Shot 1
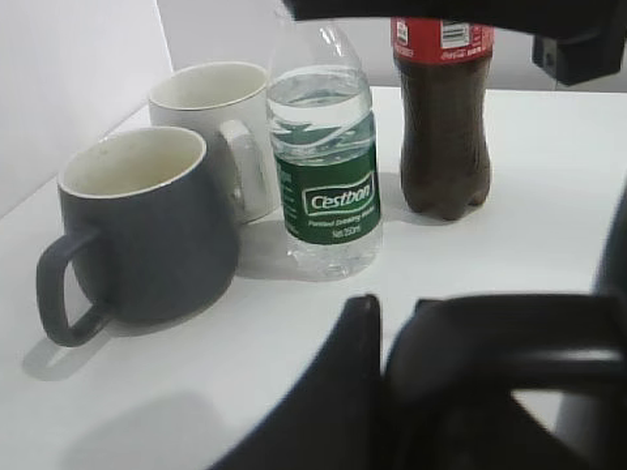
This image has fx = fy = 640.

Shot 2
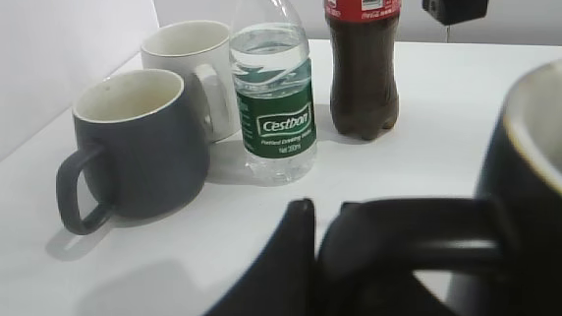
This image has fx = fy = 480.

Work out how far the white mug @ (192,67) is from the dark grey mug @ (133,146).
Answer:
10.0 cm
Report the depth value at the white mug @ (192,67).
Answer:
40.6 cm
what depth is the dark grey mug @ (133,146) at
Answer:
32.7 cm
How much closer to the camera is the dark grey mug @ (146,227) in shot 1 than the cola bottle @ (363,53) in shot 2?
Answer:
6.3 cm
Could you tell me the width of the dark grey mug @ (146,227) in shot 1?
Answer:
10.2 cm
